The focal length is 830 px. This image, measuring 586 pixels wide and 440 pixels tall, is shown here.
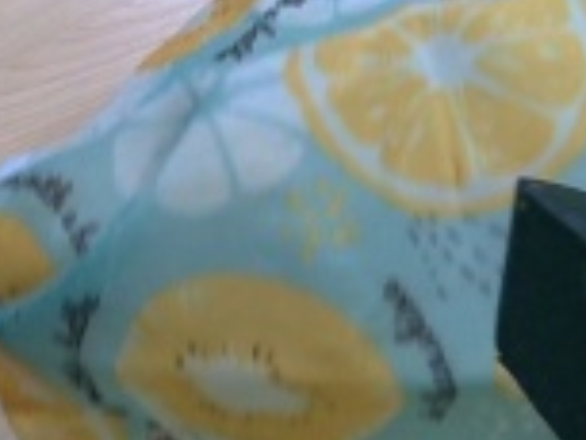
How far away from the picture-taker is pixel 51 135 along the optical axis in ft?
0.915

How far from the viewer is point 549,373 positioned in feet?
0.317

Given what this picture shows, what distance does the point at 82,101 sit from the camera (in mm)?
289

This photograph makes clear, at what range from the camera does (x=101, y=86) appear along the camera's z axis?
0.293 metres

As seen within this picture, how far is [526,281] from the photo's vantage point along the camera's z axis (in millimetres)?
99

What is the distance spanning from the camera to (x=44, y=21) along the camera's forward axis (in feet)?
1.023

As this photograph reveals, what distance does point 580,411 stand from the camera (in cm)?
9.2

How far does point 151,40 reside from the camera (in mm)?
307
